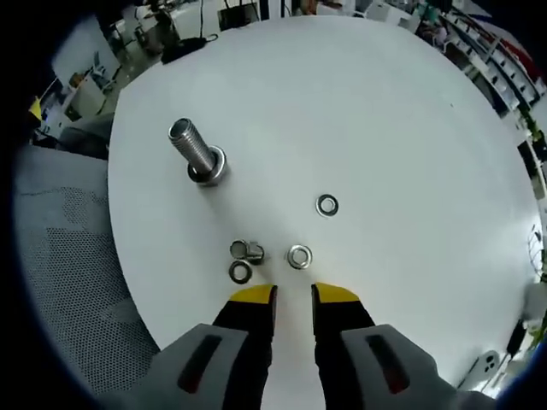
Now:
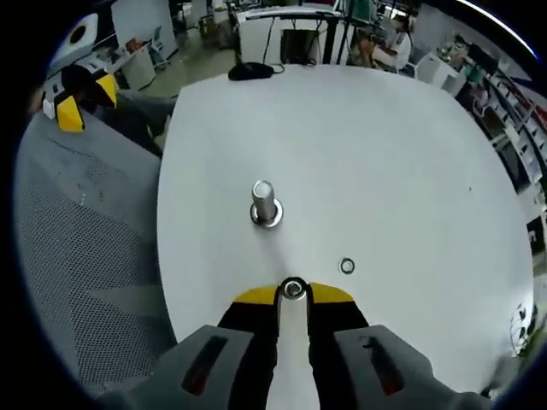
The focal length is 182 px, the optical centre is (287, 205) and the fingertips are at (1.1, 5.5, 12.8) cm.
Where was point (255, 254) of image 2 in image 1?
[207, 219]
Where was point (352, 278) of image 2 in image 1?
[338, 221]
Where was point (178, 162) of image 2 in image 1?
[124, 158]
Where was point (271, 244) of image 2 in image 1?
[223, 199]
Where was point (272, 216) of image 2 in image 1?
[212, 165]
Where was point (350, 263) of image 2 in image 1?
[331, 201]
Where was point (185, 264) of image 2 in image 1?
[144, 257]
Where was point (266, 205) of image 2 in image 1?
[193, 148]
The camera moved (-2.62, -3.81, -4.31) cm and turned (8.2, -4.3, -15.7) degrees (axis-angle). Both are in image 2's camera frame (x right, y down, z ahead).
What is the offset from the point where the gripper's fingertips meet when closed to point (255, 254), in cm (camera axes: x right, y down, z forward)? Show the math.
Match in image 1: (207, 219)
Lens distortion: too large to triangulate
Depth ~ 19.2 cm
Right of the camera ~ -3.5 cm
Down from the camera ~ 5.4 cm
Offset = (right, down, depth) - fingertips = (-3.5, 5.4, 19.2) - (1.1, 5.5, 12.8) = (-4.6, -0.1, 6.4) cm
Would the fingertips close on that exact spot? no
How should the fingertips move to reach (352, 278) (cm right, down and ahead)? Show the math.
Match in image 1: (338, 221)
Lens distortion: too large to triangulate
Depth ~ 18.4 cm
Right of the camera ~ 7.4 cm
Down from the camera ~ 8.3 cm
Offset = (right, down, depth) - fingertips = (7.4, 8.3, 18.4) - (1.1, 5.5, 12.8) = (6.3, 2.8, 5.6) cm
Would the fingertips close on that exact spot? no
